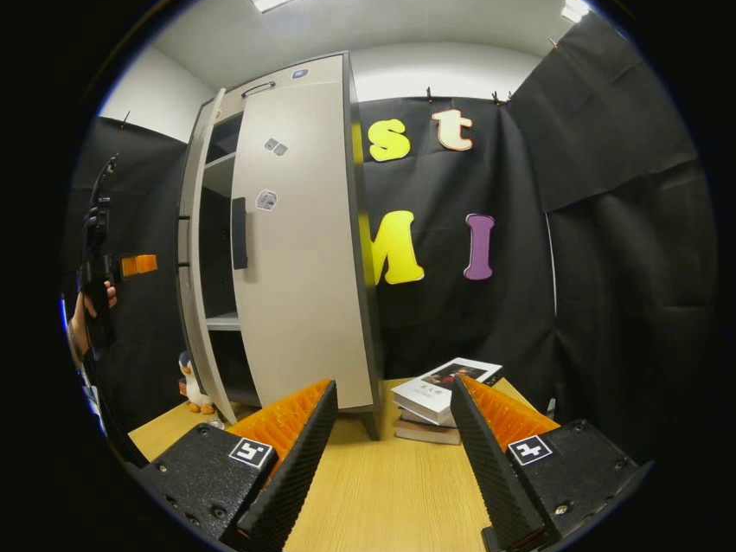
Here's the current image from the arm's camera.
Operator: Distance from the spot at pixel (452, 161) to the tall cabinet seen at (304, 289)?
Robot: 0.958 metres
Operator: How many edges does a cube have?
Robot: 12 edges
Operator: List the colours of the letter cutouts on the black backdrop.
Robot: Yellow, white and purple
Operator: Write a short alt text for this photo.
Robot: A robot gripper faces a cabinet and some stacked books on a table in front of a black backdrop.
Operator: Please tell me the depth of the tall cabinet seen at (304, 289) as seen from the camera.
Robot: 0.468 metres
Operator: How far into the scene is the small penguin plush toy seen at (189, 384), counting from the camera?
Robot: 0.645 metres
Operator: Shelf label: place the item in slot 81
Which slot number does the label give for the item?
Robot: The label says the item goes in slot 81.
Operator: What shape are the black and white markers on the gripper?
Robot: Square
